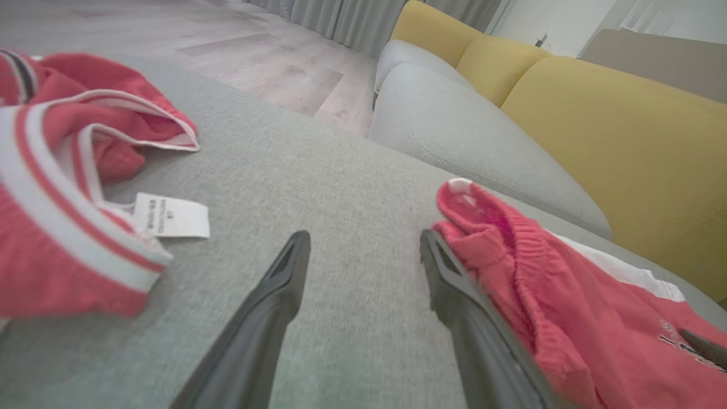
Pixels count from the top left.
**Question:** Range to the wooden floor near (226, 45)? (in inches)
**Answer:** 63 inches.

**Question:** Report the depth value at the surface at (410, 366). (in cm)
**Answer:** 14 centimetres.

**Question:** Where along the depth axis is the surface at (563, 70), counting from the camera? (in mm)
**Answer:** 1109 millimetres.

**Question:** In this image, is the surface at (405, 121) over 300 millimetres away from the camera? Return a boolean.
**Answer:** True

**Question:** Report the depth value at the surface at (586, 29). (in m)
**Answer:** 1.48 metres.

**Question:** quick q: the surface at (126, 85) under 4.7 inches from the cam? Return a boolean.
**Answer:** False

